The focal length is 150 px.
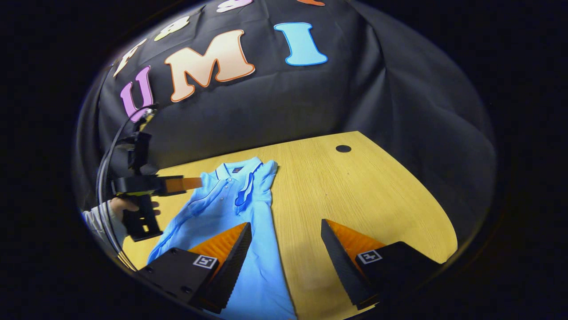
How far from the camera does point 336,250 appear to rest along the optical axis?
0.089 metres

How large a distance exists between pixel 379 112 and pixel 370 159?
0.408 m

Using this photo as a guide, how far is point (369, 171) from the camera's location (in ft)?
1.109

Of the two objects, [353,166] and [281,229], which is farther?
[353,166]

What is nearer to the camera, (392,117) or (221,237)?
(221,237)

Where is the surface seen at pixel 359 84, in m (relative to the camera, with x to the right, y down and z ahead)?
(0.347, -0.411, 0.486)

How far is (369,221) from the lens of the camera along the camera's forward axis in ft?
0.705

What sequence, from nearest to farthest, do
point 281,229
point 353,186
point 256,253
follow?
1. point 256,253
2. point 281,229
3. point 353,186

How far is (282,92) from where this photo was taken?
1.539 ft

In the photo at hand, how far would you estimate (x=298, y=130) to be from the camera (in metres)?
0.577

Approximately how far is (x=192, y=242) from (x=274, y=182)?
28.0 centimetres

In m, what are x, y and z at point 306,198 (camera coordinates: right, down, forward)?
(0.050, 0.089, 0.305)

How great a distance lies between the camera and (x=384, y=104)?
54.5 cm

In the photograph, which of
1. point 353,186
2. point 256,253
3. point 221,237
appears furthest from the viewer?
point 353,186

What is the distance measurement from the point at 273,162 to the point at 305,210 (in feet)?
0.624

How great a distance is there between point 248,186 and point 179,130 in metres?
0.448

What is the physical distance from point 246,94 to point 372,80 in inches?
23.43

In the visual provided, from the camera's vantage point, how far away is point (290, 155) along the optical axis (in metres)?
0.488

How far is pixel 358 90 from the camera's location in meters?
0.503

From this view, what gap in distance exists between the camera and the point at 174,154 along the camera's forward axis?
53.8cm

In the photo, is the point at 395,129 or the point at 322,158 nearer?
the point at 322,158

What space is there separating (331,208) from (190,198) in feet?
1.352

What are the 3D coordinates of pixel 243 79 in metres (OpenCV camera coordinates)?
(-0.148, -0.344, 0.414)
